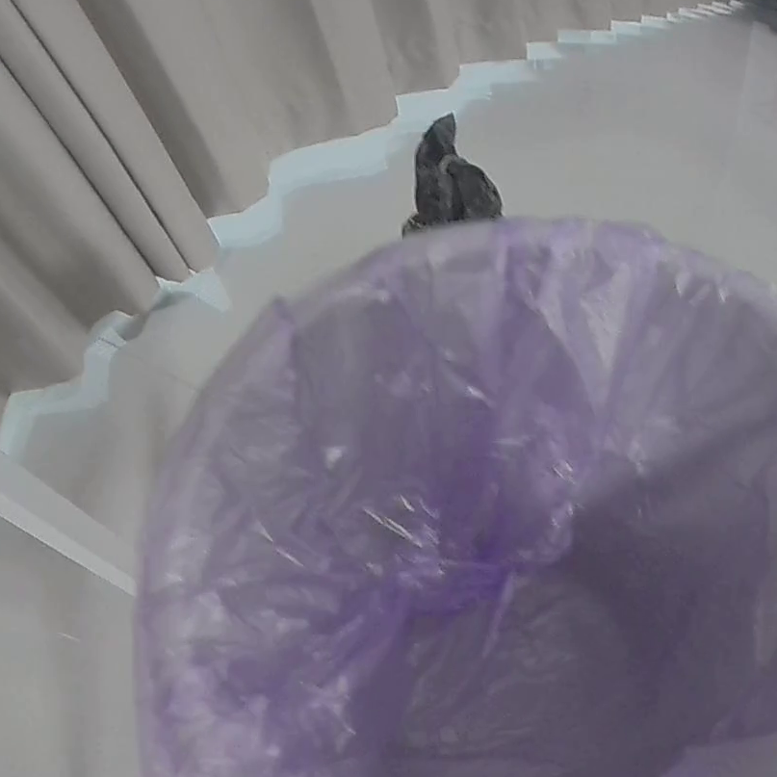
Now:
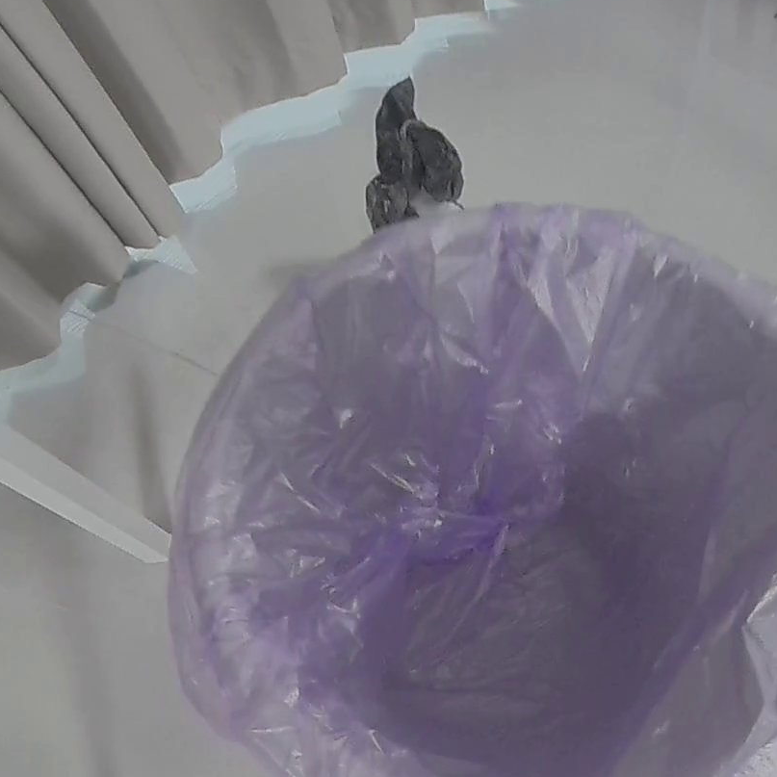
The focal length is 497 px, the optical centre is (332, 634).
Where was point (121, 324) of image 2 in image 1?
[147, 356]
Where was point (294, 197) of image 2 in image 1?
[331, 237]
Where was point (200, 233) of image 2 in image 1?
[236, 269]
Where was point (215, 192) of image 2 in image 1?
[257, 229]
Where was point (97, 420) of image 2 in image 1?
[114, 451]
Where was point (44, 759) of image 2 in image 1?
out of view
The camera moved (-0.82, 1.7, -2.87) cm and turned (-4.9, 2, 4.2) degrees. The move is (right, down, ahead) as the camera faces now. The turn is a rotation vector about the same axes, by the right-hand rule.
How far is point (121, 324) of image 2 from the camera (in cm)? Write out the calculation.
Match in image 1: (147, 356)
Lens distortion: too large to triangulate
Estimated depth ~ 53.4 cm
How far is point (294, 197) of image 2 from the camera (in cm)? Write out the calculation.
Match in image 1: (331, 237)
Lens distortion: too large to triangulate
Estimated depth ~ 50.9 cm
